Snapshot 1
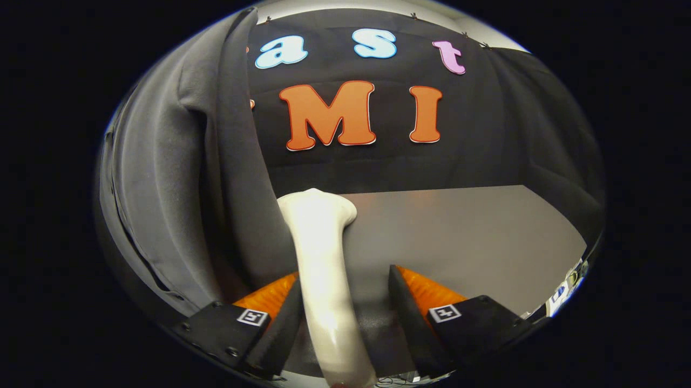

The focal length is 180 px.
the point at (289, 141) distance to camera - 67.8 cm
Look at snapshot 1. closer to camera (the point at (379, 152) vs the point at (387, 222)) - The point at (387, 222)
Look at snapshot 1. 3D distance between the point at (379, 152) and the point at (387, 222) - 55.9 cm
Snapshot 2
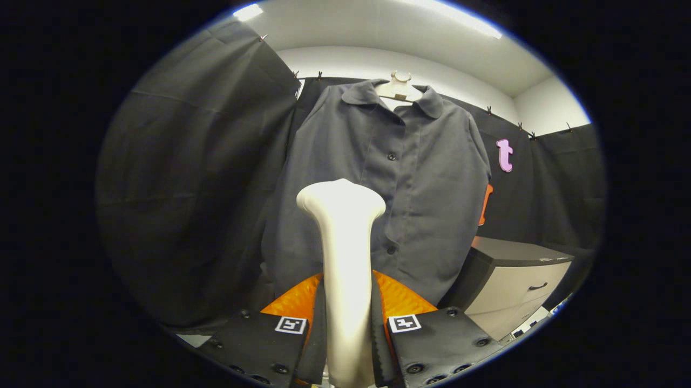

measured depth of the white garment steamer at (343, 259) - 11.8 cm
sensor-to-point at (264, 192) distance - 100.1 cm
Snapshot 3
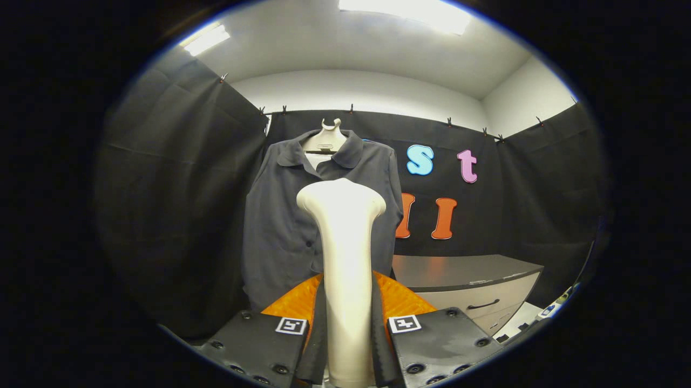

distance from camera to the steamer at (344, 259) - 11.6 cm
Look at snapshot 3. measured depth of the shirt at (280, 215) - 46.4 cm
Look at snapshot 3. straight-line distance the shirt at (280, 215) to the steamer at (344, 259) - 39.6 cm
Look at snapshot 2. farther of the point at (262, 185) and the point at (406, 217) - The point at (262, 185)
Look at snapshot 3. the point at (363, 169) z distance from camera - 48.3 cm
